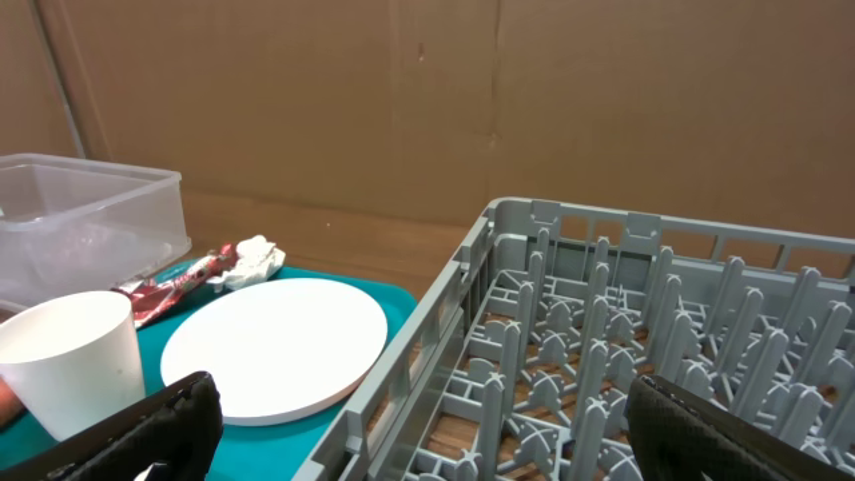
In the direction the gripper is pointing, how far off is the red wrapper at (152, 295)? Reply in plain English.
11.7 inches in the pointing direction.
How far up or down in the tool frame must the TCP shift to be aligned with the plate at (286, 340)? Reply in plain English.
The up/down offset of the plate at (286, 340) from the tool axis, in the tool frame, is 7.2 inches down.
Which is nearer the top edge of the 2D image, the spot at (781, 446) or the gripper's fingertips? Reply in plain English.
The gripper's fingertips are nearer the top of the 2D image than the spot at (781, 446).
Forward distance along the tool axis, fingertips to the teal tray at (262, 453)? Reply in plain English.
Looks like 5.3 inches.
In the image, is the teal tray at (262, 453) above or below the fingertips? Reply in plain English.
In the image, the teal tray at (262, 453) is below the fingertips.
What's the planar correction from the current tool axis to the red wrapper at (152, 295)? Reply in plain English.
The gripper should go 10.8 inches left and 6.3 inches down.
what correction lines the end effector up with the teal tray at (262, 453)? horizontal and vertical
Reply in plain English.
Shift it 4.4 inches left and 7.4 inches down.
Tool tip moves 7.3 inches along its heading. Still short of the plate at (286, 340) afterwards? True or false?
true
